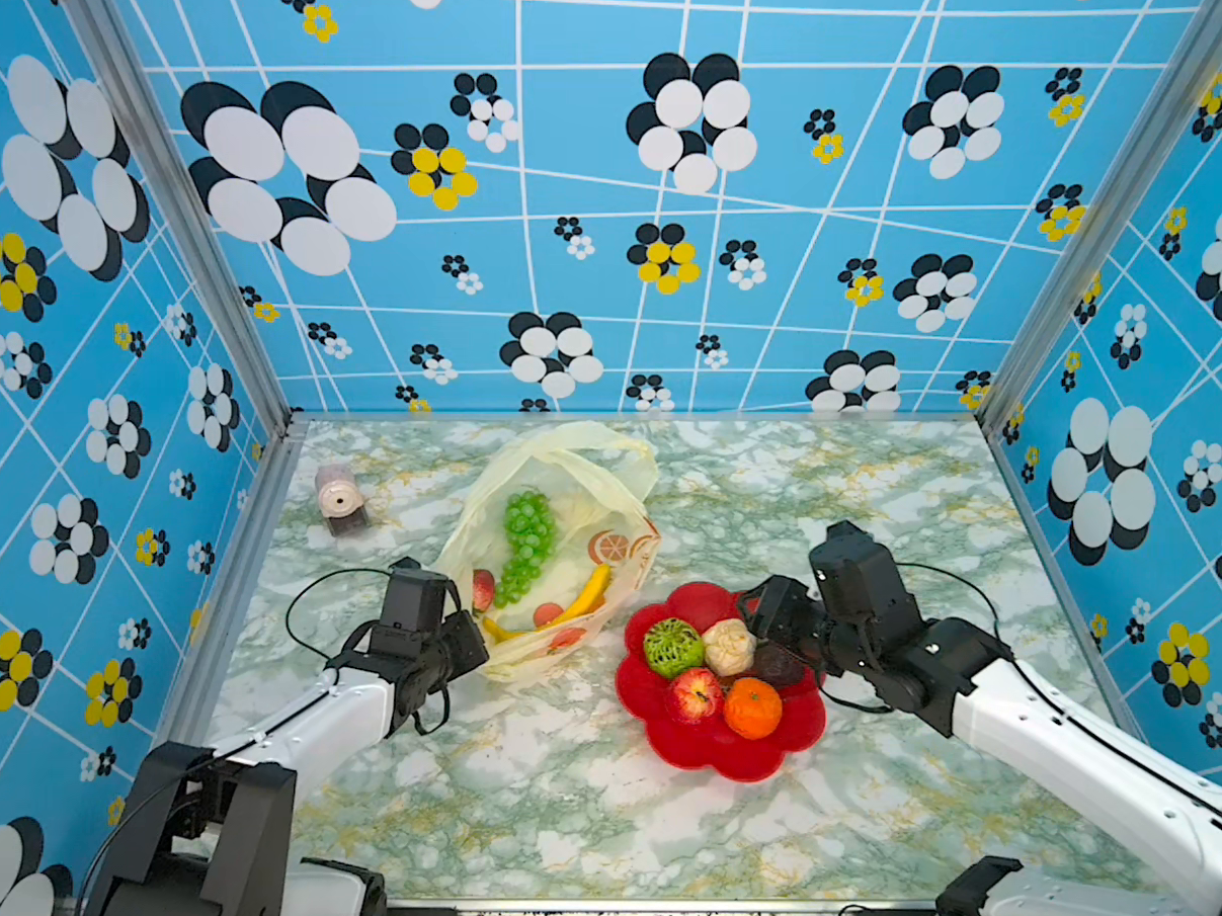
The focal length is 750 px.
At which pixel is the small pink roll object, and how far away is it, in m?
(338, 491), 1.022 m
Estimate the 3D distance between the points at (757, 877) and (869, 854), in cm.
12.7
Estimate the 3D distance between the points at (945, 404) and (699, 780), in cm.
77.8
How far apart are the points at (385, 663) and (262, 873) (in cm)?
23.6
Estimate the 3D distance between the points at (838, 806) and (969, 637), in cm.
35.7
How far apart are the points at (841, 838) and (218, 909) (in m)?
0.65
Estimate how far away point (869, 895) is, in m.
0.79
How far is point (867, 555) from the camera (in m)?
0.62
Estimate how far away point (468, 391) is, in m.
1.24
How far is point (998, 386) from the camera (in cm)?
119.4
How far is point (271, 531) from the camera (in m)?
1.09
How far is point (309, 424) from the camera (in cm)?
121.6
